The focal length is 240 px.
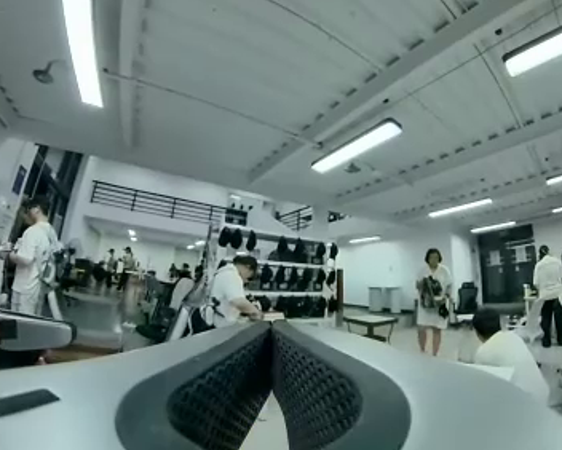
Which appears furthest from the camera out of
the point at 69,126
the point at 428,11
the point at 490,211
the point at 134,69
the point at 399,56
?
the point at 490,211

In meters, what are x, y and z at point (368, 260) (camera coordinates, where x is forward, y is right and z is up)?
(5.446, 2.008, -0.850)

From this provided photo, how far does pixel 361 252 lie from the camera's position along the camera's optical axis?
5.562 meters

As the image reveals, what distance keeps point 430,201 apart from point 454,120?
2.725m

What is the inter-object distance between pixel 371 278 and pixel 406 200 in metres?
1.929

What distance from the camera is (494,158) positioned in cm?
282.5

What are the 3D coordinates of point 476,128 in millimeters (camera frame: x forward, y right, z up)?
(2301, 2351, 1108)

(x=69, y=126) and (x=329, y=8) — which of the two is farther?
(x=69, y=126)

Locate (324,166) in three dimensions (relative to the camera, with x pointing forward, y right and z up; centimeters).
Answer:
(276.1, 51.7, 68.0)

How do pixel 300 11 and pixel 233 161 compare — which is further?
pixel 233 161

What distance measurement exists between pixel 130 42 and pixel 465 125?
341.2cm

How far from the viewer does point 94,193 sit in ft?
14.685

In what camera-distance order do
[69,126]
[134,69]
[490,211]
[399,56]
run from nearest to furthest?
[399,56]
[134,69]
[69,126]
[490,211]

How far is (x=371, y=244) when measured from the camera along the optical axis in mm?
5478

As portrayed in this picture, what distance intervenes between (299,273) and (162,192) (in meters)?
3.418

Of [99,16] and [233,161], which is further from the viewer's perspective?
[233,161]

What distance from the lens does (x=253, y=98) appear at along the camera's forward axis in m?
2.201

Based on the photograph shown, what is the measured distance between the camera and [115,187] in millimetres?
4608

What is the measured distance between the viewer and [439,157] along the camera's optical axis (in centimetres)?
304.2

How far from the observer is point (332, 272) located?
3849 millimetres

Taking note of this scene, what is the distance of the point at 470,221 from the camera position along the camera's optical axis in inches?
196.16

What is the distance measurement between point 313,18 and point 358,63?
55.3 cm

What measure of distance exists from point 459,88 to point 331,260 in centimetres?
301.5
